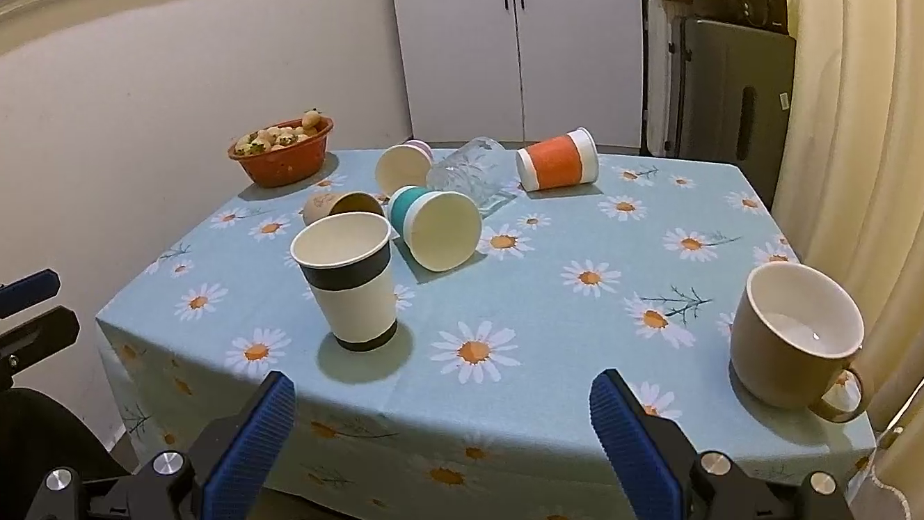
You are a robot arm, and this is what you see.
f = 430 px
Q: Suppose a straight sweep across the picture passes the tan mug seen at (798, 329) and then the orange-sleeved cup seen at (566, 159). Does it end on the left or right side?
A: Left
Q: To drag a cursor across this photo from the tan mug to the teal-sleeved cup seen at (438, 225), which way would you move the mouse, right or left?
A: Left
Q: After exchanging the positions of the tan mug and the teal-sleeved cup seen at (438, 225), would the camera see the teal-sleeved cup seen at (438, 225) as the nearer of the two?
A: Yes
Q: Starting at the camera, which would the arm touch after the shorter straight move, the tan mug or the teal-sleeved cup seen at (438, 225)?
A: The tan mug
Q: Tearing strips off a print of this image starting at its top, which of the tan mug or the orange-sleeved cup seen at (566, 159) is torn away first?
A: The orange-sleeved cup
